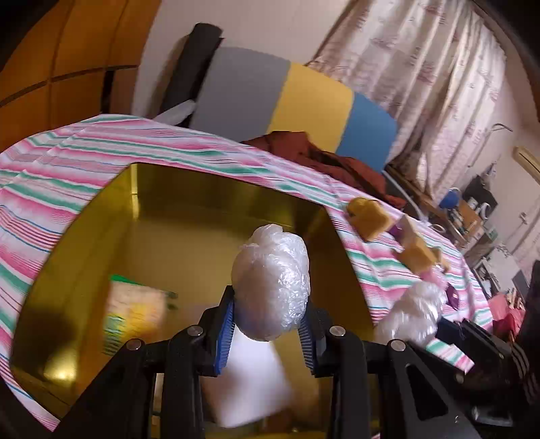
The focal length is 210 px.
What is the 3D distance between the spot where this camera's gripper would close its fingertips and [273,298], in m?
0.039

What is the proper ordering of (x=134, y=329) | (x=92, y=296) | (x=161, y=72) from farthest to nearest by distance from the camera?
(x=161, y=72), (x=92, y=296), (x=134, y=329)

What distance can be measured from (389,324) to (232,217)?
0.220m

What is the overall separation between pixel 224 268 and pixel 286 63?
1020 millimetres

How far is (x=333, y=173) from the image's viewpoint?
616mm

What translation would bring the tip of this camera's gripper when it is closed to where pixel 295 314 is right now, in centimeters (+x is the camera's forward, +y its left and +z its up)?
(-3.5, -1.5, -0.4)

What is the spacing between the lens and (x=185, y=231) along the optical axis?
228 millimetres

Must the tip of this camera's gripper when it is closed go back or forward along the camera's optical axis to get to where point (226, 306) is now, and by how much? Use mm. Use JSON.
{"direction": "back", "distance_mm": 33}

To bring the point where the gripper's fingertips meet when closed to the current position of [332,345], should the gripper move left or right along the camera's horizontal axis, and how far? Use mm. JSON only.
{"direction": "right", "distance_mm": 28}

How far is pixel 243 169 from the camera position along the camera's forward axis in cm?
35.8

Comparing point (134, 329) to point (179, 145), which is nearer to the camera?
point (134, 329)

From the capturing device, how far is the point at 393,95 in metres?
0.909

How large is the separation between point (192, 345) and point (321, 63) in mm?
1343

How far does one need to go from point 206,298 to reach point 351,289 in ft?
0.463

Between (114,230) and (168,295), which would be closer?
(168,295)

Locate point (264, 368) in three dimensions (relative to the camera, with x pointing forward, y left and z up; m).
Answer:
(0.128, 0.000, -0.096)

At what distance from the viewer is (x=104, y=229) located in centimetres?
17.6

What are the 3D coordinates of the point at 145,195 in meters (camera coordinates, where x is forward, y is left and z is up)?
(0.240, 0.160, 0.054)

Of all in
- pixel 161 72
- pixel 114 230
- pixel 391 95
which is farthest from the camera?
pixel 391 95

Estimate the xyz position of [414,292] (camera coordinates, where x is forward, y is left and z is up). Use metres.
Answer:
(0.122, -0.112, -0.042)

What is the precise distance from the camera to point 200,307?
17.2cm

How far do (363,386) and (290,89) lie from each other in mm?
1063

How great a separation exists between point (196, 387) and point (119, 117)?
647mm

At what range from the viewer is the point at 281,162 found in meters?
0.471

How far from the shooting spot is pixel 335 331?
0.254 ft

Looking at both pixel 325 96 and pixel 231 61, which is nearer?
pixel 231 61

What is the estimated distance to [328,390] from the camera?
0.145 metres
